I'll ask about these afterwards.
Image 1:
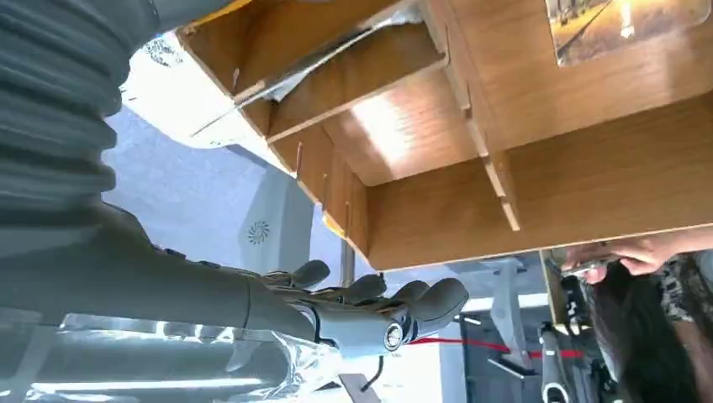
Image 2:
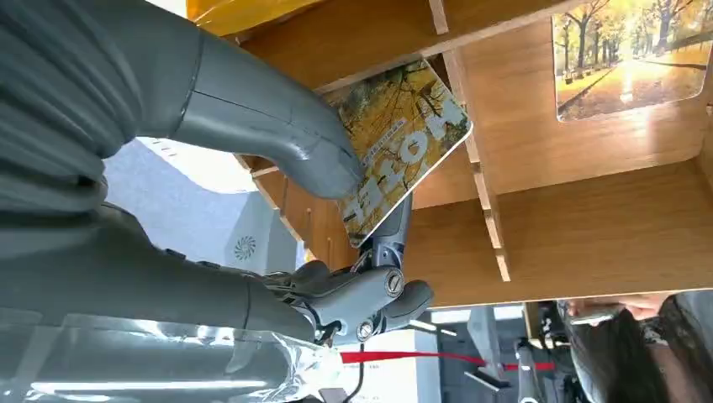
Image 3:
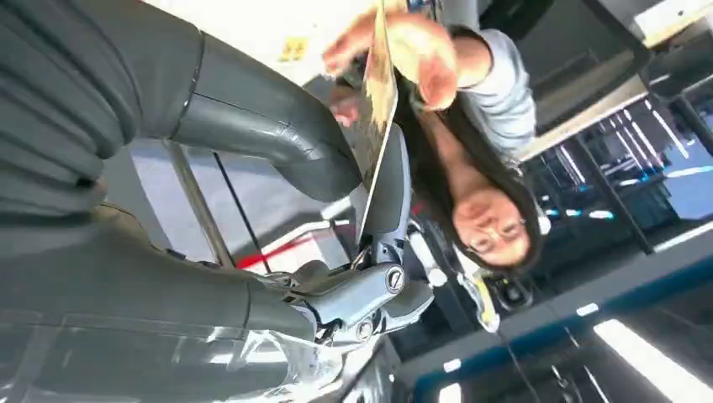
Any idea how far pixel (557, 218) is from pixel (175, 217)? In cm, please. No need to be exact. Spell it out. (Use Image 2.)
Two hundred sixty-seven centimetres.
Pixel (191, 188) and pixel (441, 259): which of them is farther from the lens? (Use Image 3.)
Pixel (441, 259).
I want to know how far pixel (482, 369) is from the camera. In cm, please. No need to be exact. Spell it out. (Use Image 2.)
Three hundred thirty-one centimetres.
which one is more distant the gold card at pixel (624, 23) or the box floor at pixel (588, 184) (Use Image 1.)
The box floor.
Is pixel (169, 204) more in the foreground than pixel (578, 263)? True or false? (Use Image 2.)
False.
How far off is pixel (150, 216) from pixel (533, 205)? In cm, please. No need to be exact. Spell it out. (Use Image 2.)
Two hundred seventy-one centimetres.
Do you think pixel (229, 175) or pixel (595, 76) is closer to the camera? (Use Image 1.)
Pixel (595, 76).
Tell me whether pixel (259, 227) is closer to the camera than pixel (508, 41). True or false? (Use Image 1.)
False.
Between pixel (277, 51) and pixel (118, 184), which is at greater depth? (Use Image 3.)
Pixel (118, 184).
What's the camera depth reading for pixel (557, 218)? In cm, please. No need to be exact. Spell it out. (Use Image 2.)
Twenty-four centimetres.
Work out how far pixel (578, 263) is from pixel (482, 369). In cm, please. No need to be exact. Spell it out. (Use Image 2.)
Three hundred fifty-seven centimetres.
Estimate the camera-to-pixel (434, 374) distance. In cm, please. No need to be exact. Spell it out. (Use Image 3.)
Three hundred ninety-nine centimetres.
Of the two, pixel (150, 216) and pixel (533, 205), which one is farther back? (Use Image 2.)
Pixel (150, 216).
